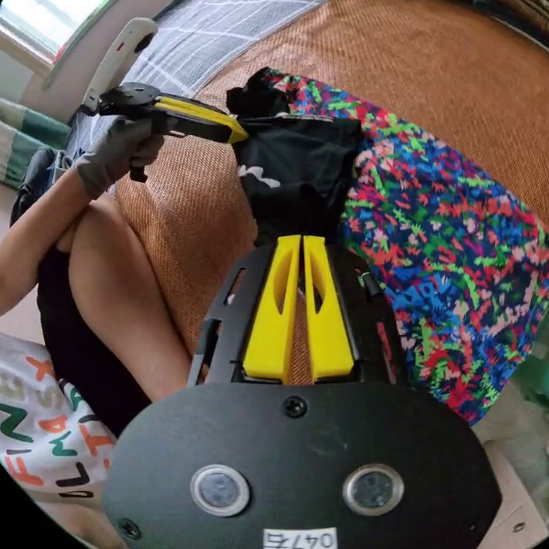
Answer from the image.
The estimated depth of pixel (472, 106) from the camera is 17.1 centimeters.
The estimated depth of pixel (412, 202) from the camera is 20.6 centimeters.
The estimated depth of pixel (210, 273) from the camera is 33.9 centimeters.
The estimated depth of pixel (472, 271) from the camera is 17.0 centimeters.
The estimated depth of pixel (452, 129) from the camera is 19.0 centimeters.
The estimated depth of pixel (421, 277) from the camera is 19.9 centimeters.
